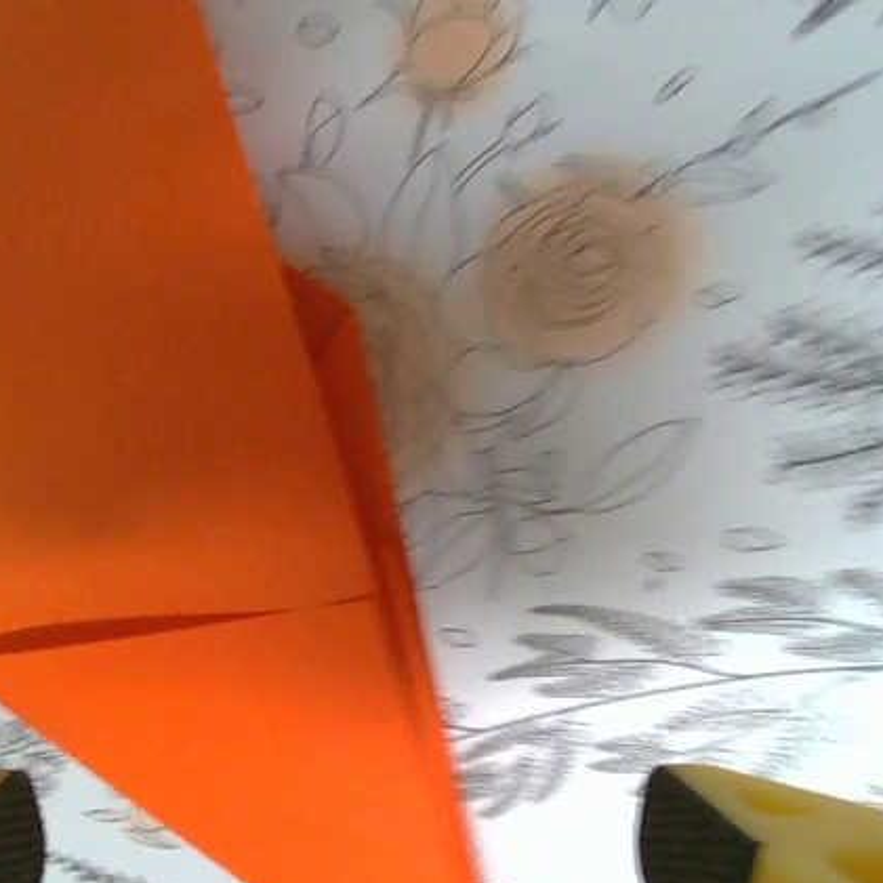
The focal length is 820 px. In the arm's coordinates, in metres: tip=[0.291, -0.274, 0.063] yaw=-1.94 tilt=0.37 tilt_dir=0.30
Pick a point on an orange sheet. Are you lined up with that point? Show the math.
Orange sheet: at (116, 425)
Going straight down, the gripper lands at: (397, 671)
Gap right in the image ≈ -0.047 m
Gap up in the image ≈ 0.041 m
Image right, in the arm's axes = (cos(yaw), sin(yaw)) = (cos(-1.94), sin(-1.94)) = (-0.361, -0.933)
Image up, in the arm's axes = (-sin(yaw), cos(yaw)) = (0.933, -0.361)
Move = gap right × image right + gap up × image up = -0.047 × (-0.361, -0.933) + 0.041 × (0.933, -0.361) = (0.055, 0.029) m
Goal = tip + move = (0.291, -0.274) + (0.055, 0.029) = (0.346, -0.245) m
Distance to move = √(0.055² + 0.029²) = 0.062 m
Lined up (within 0.02 m)? 0.062 ≥ 0.02, so no
